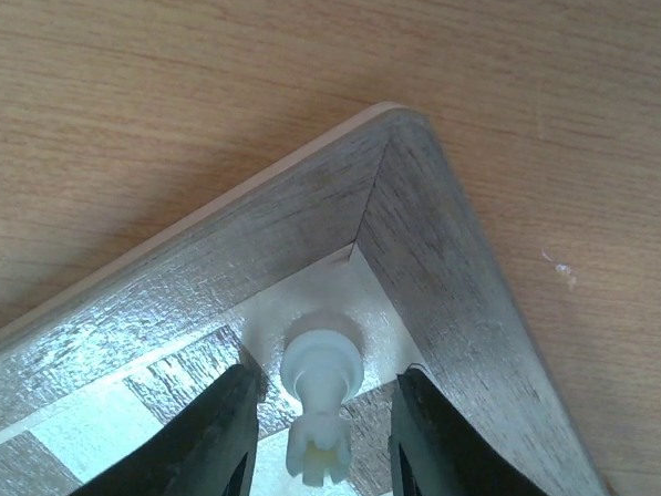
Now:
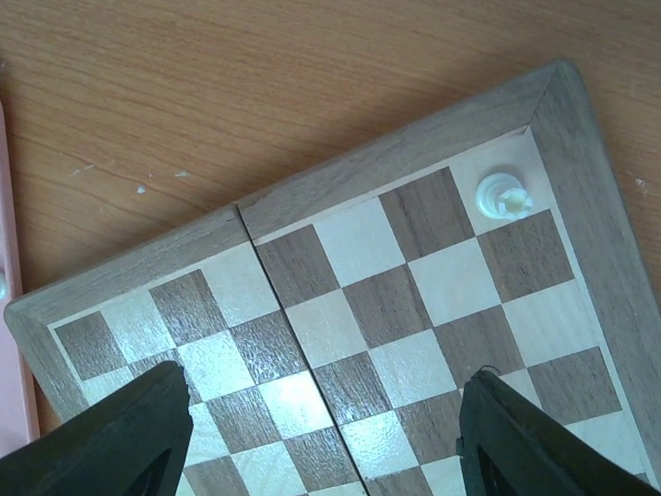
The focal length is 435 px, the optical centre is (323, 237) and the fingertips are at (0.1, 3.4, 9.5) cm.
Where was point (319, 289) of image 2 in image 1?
out of view
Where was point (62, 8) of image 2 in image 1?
out of view
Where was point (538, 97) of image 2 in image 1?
[365, 194]
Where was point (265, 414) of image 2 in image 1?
out of view
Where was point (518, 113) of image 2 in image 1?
[333, 224]
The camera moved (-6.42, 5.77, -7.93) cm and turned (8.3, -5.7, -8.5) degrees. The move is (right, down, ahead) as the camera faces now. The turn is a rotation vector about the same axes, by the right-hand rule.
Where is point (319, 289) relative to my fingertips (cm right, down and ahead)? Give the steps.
In image 1: out of view, so can't triangulate
Depth ≈ 19.0 cm
Right of the camera = (x - centre x) · depth / focal length = (319 - 323) · 19.0 / 435 = -0.2 cm
Down from the camera = (y - centre y) · depth / focal length = (289 - 237) · 19.0 / 435 = 2.3 cm
From the fingertips = (right, down, depth) - fingertips = (-0.2, 2.3, 19.0) - (0.1, 3.4, 9.5) = (-0.3, -1.1, 9.5) cm
If I closed now, would that point be between the fingertips? no
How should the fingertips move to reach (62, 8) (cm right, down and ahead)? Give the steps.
In image 1: out of view, so can't triangulate
Depth ≈ 21.0 cm
Right of the camera ≈ -12.8 cm
Down from the camera ≈ -11.2 cm
From the fingertips = (right, down, depth) - fingertips = (-12.8, -11.2, 21.0) - (0.1, 3.4, 9.5) = (-12.9, -14.6, 11.5) cm
If I closed now, would that point be between the fingertips? no
